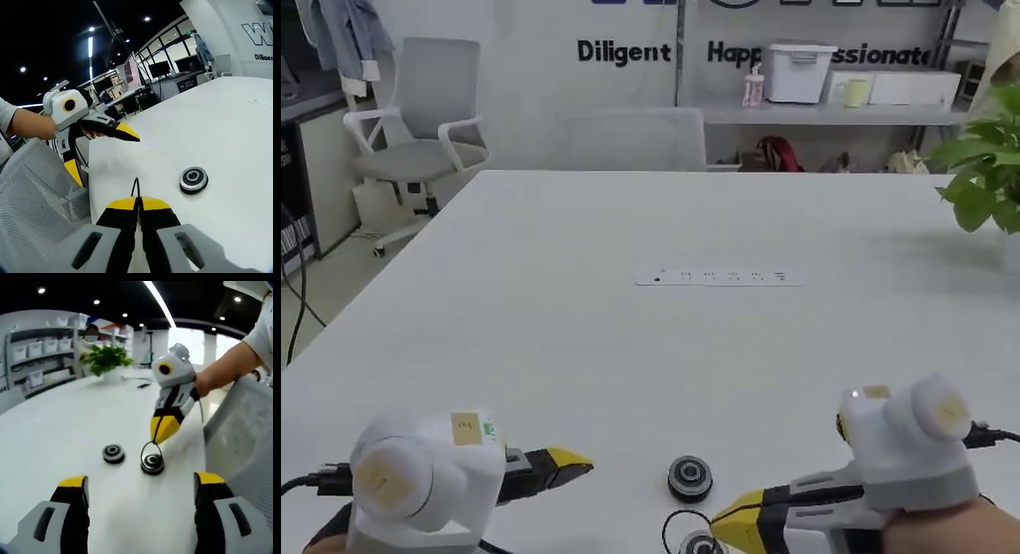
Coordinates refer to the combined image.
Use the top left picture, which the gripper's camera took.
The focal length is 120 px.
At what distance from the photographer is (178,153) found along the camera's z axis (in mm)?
241

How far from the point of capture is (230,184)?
0.125 meters

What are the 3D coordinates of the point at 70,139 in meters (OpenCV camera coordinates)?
(-0.126, 0.005, 0.208)

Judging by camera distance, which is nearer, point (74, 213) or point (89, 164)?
point (74, 213)

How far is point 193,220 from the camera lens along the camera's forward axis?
4.40 inches

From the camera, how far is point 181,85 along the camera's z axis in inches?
75.52

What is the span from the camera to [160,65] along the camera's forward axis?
2237mm

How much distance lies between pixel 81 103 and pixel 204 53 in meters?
2.451

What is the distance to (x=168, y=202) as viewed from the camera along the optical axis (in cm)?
15.3

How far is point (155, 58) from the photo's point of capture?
3891mm

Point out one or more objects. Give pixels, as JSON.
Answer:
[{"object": "thin black rubber ring", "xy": [135, 185]}]

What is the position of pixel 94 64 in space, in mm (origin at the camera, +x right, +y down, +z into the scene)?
(-1599, -2766, 3810)

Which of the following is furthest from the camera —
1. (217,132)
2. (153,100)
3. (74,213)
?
(153,100)

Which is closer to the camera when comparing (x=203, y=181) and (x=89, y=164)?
(x=203, y=181)

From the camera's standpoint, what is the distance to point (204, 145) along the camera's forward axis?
0.734 ft

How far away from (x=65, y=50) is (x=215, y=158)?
12.551 ft

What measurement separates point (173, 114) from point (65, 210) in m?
0.452

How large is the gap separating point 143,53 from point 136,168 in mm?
5239
